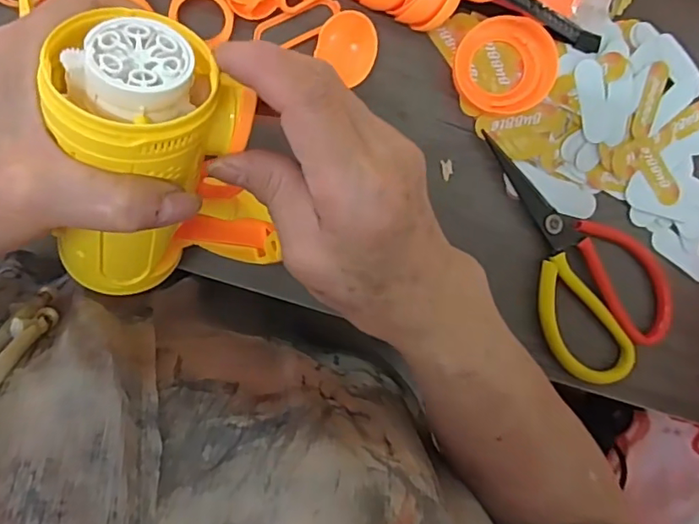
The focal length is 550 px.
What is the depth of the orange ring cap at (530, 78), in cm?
33.4
